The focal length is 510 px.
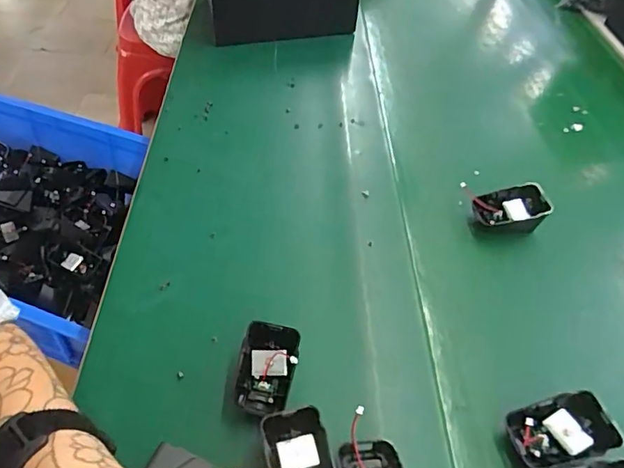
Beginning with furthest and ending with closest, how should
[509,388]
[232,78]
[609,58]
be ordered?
[609,58] → [232,78] → [509,388]

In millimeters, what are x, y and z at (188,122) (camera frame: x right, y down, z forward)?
(-166, -148, 652)

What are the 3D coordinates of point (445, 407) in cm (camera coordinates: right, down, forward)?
(10.5, 14.0, 43.1)

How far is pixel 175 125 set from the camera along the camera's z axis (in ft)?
2.112

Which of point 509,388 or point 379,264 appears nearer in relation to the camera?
point 509,388

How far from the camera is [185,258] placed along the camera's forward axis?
1.651ft

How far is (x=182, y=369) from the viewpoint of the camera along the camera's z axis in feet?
1.387

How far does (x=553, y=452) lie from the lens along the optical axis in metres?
0.405

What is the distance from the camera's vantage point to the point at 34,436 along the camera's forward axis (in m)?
0.261

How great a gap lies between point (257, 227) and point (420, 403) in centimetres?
23.6

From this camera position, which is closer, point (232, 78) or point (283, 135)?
point (283, 135)

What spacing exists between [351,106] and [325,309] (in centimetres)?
31.7

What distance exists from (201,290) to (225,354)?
0.074 meters

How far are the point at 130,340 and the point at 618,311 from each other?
0.452 meters

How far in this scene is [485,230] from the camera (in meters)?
0.564

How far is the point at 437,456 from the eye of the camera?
1.342ft

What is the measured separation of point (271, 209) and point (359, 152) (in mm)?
144

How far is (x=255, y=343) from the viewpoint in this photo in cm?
41.4

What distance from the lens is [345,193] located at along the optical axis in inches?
22.95

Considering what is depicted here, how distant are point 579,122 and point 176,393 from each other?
63.3 cm

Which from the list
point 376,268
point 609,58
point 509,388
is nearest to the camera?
point 509,388

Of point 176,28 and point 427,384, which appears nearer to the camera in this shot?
point 427,384

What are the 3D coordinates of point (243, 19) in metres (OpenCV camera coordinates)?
(-0.107, -0.329, 0.755)
